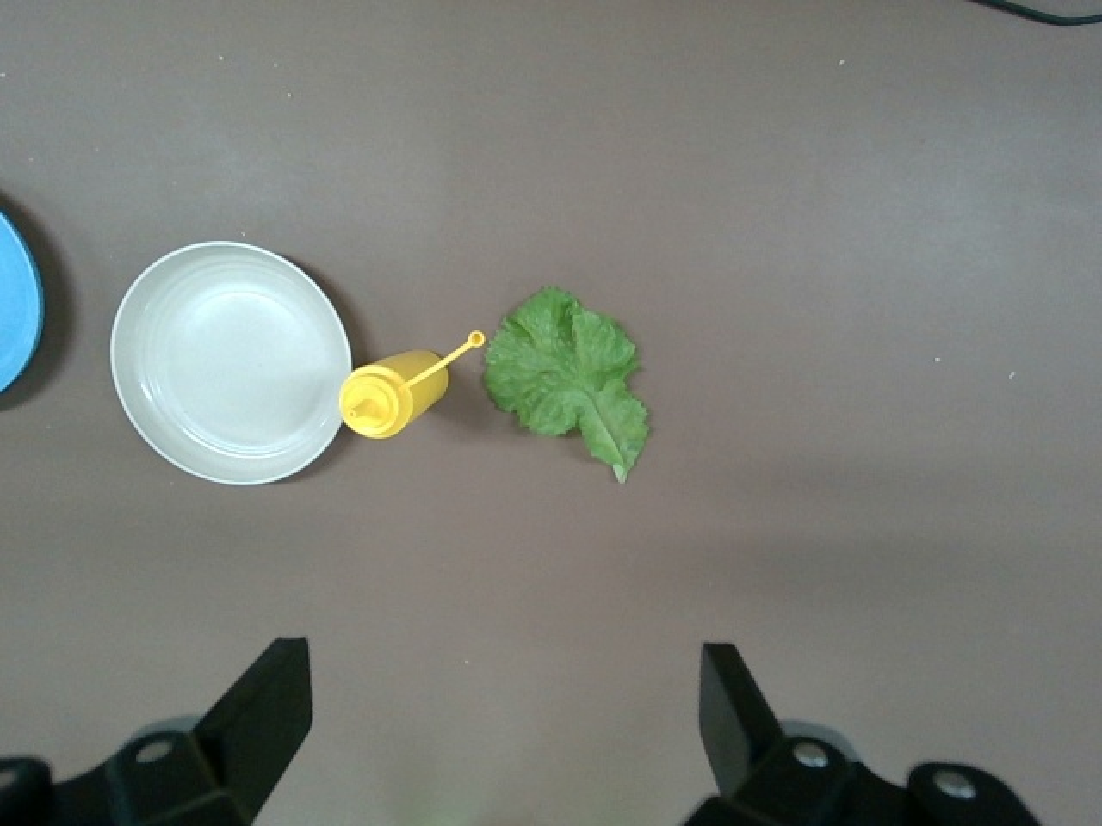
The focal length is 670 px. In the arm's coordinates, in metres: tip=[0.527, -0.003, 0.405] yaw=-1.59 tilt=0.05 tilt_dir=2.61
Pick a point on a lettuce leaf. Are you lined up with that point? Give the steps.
Lettuce leaf: pixel (569, 377)
Where the gripper would land: (548, 416)
Gap right in the picture ~ 0.017 m
Gap up in the picture ~ 0.030 m
Picture right, in the arm's axes = (cos(yaw), sin(yaw)) = (cos(-1.59), sin(-1.59)) = (-0.019, -1.000)
Picture up, in the arm's axes = (-sin(yaw), cos(yaw)) = (1.000, -0.019)
Move = gap right * picture right + gap up * picture up = 0.017 * (-0.019, -1.000) + 0.030 * (1.000, -0.019) = (0.030, -0.018) m
Goal = tip + move = (0.527, -0.003) + (0.030, -0.018) = (0.557, -0.021) m
Length of the move = sqrt(0.030**2 + (-0.018)**2) = 0.035 m
Lined up (within 0.02 m)? 0.035 >= 0.02, so no
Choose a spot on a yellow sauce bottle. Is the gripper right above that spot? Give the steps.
Yellow sauce bottle: pixel (396, 393)
Where the gripper would land: (548, 416)
Gap right in the picture ~ -0.091 m
Gap up in the picture ~ 0.035 m
Picture right, in the arm's axes = (cos(yaw), sin(yaw)) = (cos(-1.59), sin(-1.59)) = (-0.019, -1.000)
Picture up, in the arm's axes = (-sin(yaw), cos(yaw)) = (1.000, -0.019)
Move = gap right * picture right + gap up * picture up = -0.091 * (-0.019, -1.000) + 0.035 * (1.000, -0.019) = (0.037, 0.090) m
Goal = tip + move = (0.527, -0.003) + (0.037, 0.090) = (0.564, 0.087) m
Length of the move = sqrt(0.037**2 + 0.090**2) = 0.097 m
Lined up (within 0.02 m)? 0.097 >= 0.02, so no
